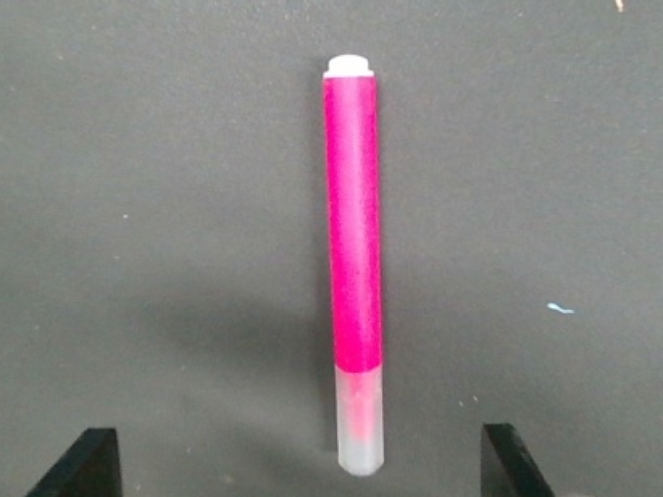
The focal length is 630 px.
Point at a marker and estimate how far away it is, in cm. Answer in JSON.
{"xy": [349, 83], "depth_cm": 18.4}
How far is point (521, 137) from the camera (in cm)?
19.6
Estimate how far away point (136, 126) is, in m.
0.198
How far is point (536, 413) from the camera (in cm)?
21.1
